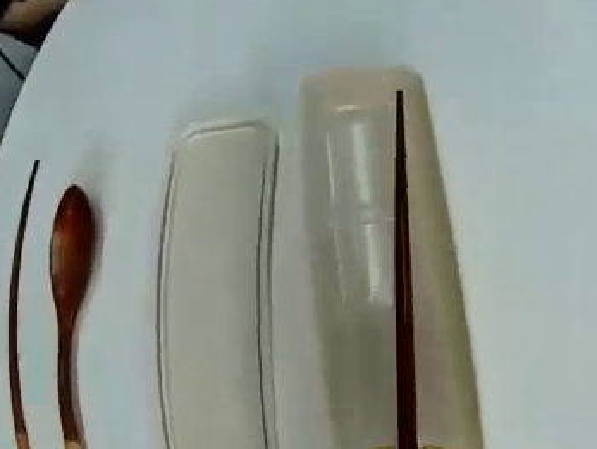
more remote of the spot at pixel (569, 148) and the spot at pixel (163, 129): The spot at pixel (163, 129).
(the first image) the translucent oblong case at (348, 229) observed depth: 146 millimetres.
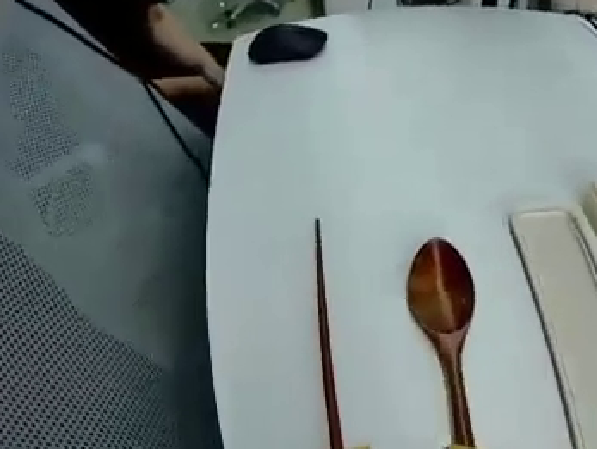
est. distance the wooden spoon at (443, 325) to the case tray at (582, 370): 94 millimetres.
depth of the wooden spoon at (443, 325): 184 millimetres.
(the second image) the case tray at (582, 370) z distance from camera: 152 millimetres.
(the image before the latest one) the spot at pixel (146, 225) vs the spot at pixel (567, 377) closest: The spot at pixel (567, 377).
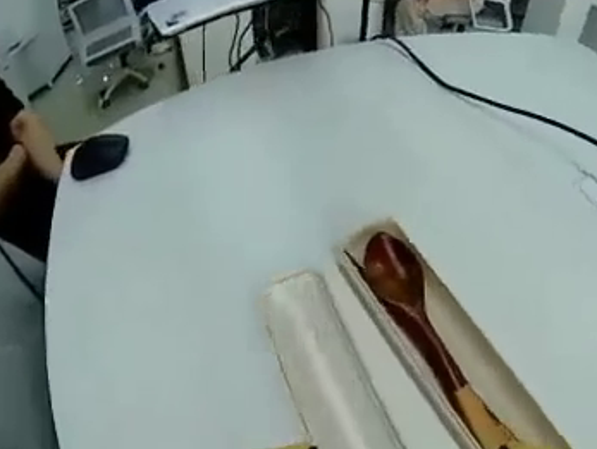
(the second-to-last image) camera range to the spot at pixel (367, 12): 477 millimetres.
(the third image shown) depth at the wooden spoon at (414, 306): 229 millimetres.
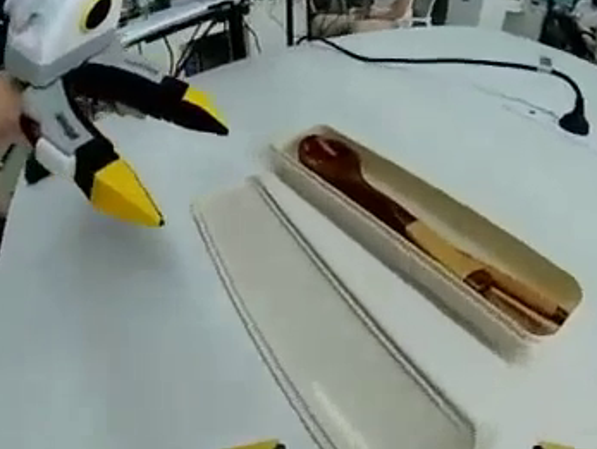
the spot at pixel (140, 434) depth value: 143 millimetres.
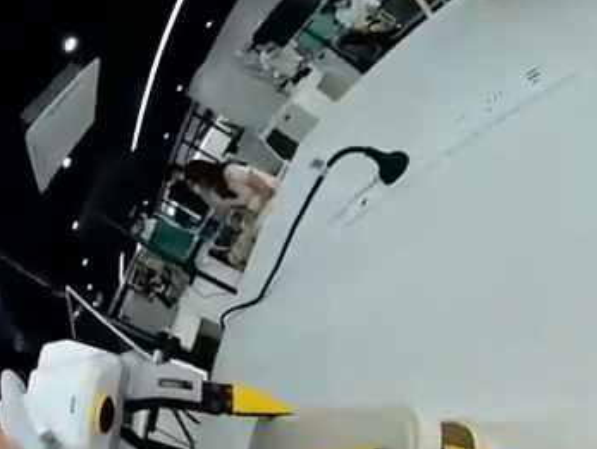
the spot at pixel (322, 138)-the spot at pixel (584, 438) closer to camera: The spot at pixel (584, 438).
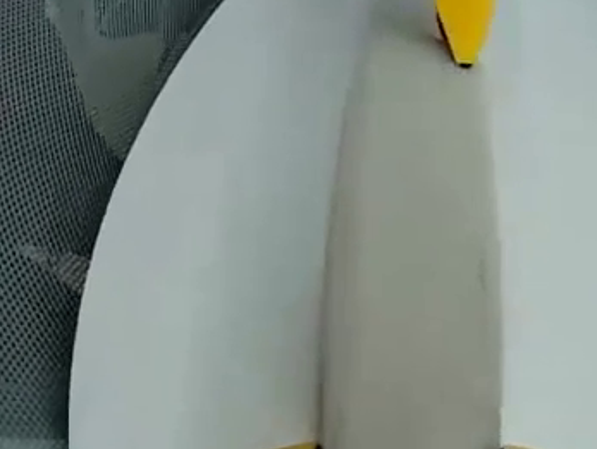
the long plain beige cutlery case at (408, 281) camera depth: 113 millimetres.
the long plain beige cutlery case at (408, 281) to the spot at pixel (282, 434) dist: 73 millimetres.
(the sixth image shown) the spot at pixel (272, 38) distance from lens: 199 millimetres.
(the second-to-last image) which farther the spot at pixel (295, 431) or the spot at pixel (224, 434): The spot at pixel (224, 434).
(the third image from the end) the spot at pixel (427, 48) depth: 593 millimetres.
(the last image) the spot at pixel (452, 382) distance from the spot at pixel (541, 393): 49 millimetres.
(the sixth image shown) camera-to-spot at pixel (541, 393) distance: 106 millimetres.
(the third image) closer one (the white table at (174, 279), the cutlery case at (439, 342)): The cutlery case.
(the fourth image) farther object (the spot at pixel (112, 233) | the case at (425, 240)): The spot at pixel (112, 233).
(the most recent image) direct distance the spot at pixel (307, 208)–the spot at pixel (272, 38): 118 millimetres.
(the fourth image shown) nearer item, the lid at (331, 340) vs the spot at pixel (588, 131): The lid at (331, 340).
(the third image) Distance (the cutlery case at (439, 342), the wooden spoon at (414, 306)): 31 millimetres.
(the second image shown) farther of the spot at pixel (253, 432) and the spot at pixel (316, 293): The spot at pixel (316, 293).
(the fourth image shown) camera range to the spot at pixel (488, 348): 147 millimetres.
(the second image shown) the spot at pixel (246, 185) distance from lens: 298 millimetres.
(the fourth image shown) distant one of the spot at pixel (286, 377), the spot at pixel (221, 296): The spot at pixel (221, 296).
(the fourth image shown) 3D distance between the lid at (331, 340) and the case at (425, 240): 70 millimetres.
